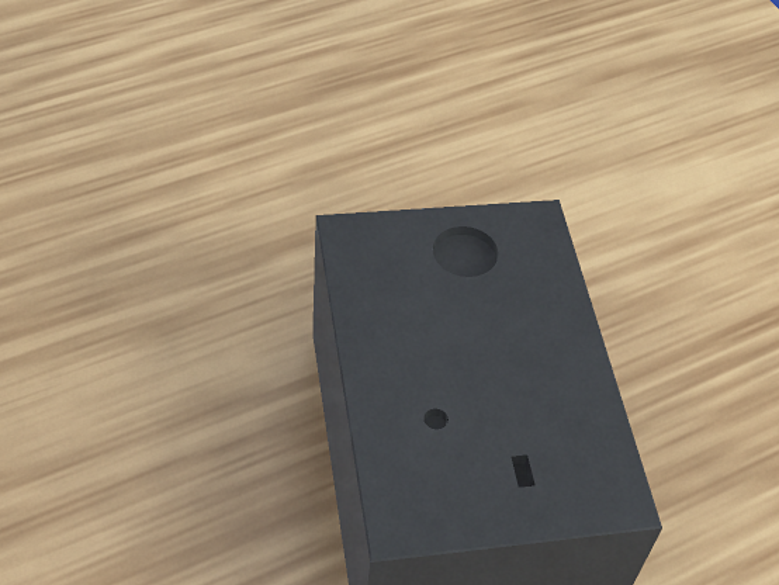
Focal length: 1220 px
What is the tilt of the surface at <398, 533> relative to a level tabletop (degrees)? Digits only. 0
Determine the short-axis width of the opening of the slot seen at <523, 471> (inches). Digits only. 0.2
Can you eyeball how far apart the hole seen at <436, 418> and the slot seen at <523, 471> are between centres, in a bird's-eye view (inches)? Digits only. 1.1
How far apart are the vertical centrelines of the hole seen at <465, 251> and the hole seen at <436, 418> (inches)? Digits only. 2.4
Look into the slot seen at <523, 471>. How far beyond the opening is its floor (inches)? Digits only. 0.2
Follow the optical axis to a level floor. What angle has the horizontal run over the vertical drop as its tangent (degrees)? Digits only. 39
